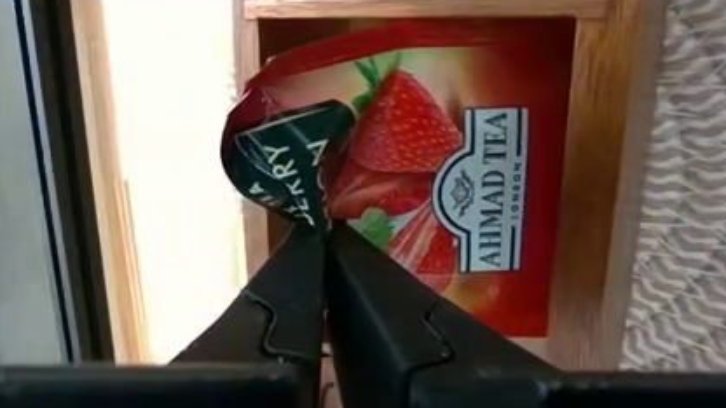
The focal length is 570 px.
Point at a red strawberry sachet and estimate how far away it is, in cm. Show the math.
Pixel: (395, 131)
Edge pixels: (222, 150), (559, 179)
Size in the image = sqrt((559 - 222)^2 + (179 - 150)^2) = 338 px
Physical size ≈ 6.2 cm
Distance = focal length * physical size / size in the image = 570 * 6.2 / 338 = 10.5 cm
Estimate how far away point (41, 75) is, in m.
0.26
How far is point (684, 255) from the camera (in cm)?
12.6
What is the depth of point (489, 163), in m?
0.10
